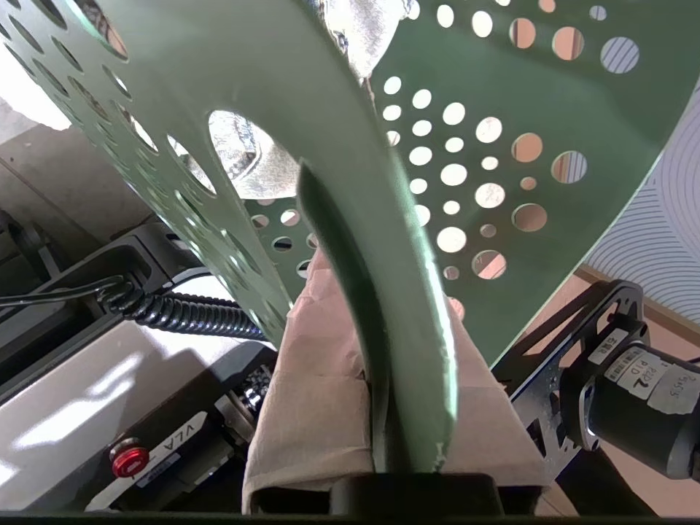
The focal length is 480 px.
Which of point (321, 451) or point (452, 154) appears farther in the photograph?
point (452, 154)

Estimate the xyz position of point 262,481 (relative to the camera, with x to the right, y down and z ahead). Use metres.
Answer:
(-0.015, 0.037, 0.078)

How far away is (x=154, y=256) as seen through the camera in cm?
36.2

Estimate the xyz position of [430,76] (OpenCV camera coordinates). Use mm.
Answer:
(42, -99, 255)

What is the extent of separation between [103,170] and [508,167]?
471mm

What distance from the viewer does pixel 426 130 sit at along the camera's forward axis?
10.15 inches

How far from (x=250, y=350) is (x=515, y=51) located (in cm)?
31.4

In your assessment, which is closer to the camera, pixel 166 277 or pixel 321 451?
pixel 321 451

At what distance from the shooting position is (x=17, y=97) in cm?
44.6

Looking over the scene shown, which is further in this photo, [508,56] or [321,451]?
[508,56]

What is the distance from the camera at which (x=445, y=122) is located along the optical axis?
254mm

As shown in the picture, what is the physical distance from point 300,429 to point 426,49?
0.232m

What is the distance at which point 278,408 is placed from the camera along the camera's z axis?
8.7cm

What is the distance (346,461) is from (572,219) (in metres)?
0.193

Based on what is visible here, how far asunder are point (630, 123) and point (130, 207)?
1.770 feet

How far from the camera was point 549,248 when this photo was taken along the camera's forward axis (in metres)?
0.238

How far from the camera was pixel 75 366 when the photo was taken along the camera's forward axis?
1.018 feet

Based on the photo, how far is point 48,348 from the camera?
0.326m

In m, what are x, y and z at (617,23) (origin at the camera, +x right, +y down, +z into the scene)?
(0.109, -0.097, 0.199)

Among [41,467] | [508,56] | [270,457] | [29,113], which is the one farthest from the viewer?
[29,113]

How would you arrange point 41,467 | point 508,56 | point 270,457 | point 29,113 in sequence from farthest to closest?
point 29,113 → point 41,467 → point 508,56 → point 270,457

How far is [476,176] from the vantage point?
0.252 m

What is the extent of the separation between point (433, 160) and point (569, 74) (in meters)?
0.073
